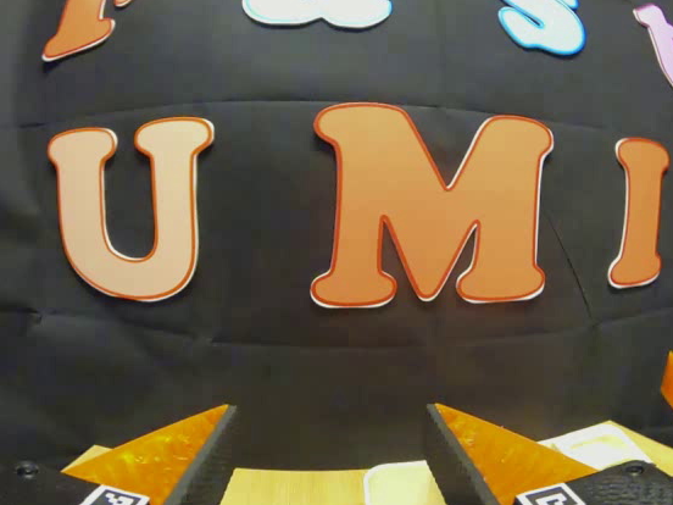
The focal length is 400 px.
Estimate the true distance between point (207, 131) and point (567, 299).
655 millimeters

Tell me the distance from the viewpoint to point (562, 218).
559 millimeters

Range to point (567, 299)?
582 millimeters

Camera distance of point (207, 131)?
520 millimeters

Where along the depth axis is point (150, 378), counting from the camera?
596 millimeters

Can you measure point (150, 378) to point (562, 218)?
758 millimeters

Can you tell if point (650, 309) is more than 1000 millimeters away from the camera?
no

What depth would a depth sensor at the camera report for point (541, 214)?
553 millimeters

